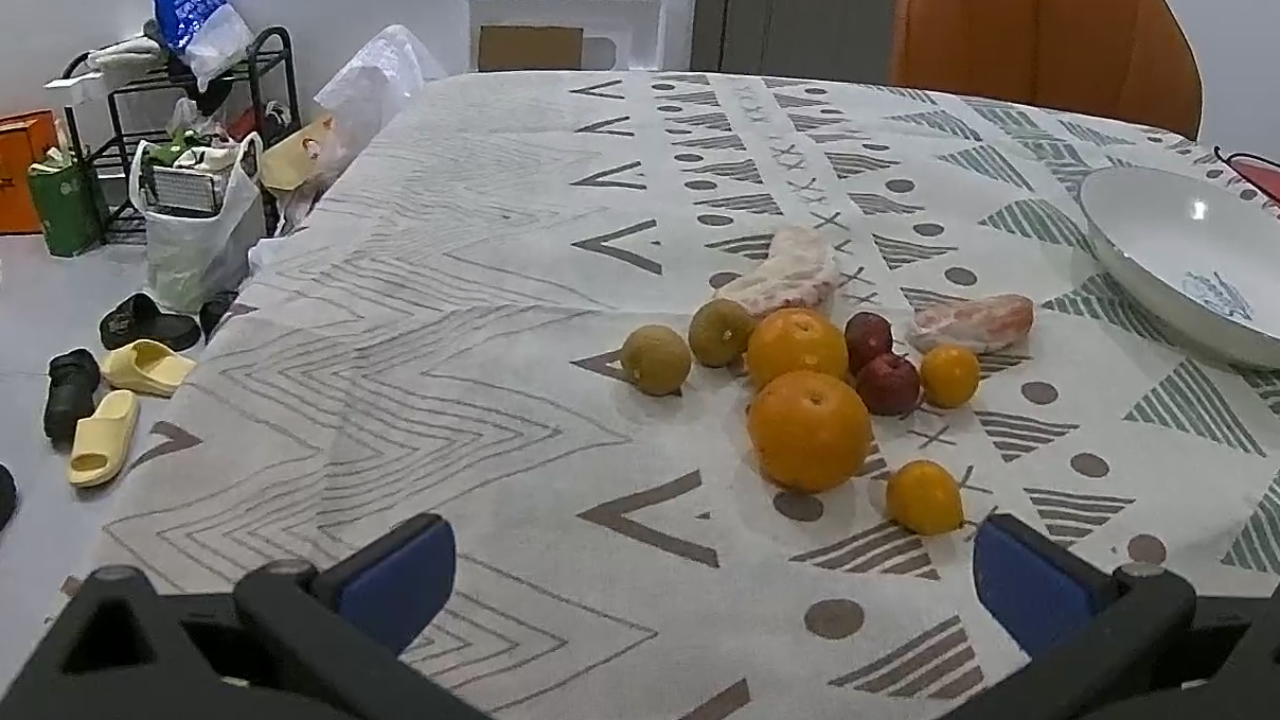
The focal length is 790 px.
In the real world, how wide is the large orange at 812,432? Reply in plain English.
Edge to edge, the large orange at 812,432 spans 4.0 cm.
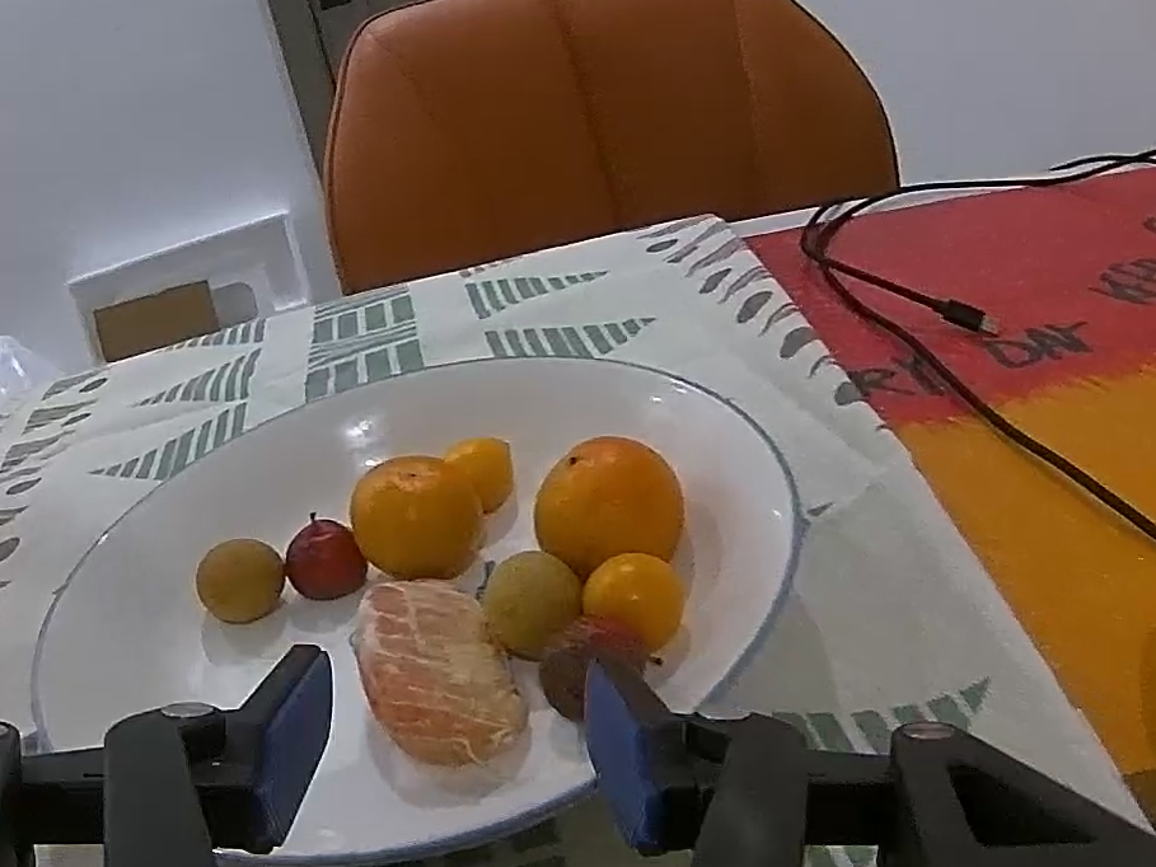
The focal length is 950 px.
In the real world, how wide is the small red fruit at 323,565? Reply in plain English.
Edge to edge, the small red fruit at 323,565 spans 2.3 cm.
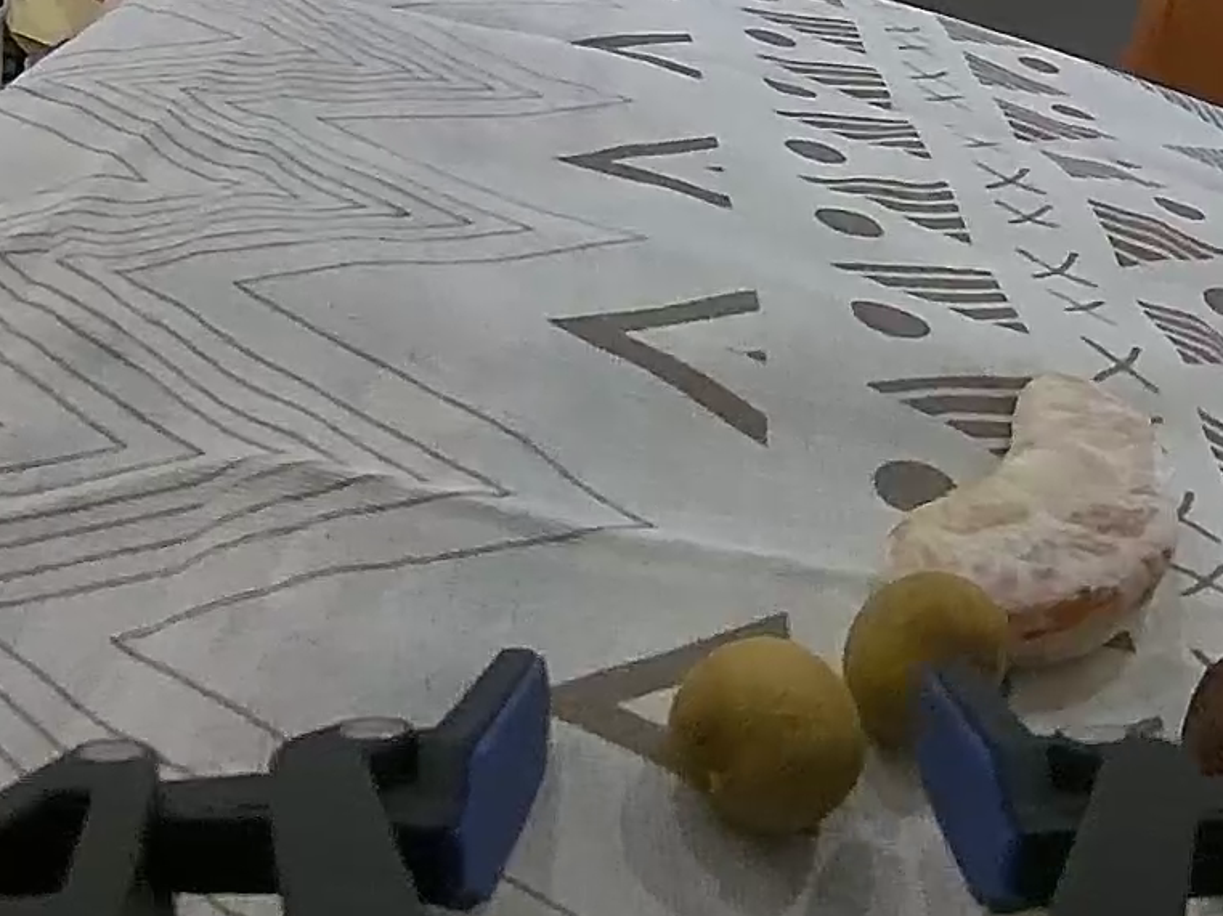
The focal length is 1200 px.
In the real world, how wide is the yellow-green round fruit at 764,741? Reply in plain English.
Edge to edge, the yellow-green round fruit at 764,741 spans 2.7 cm.
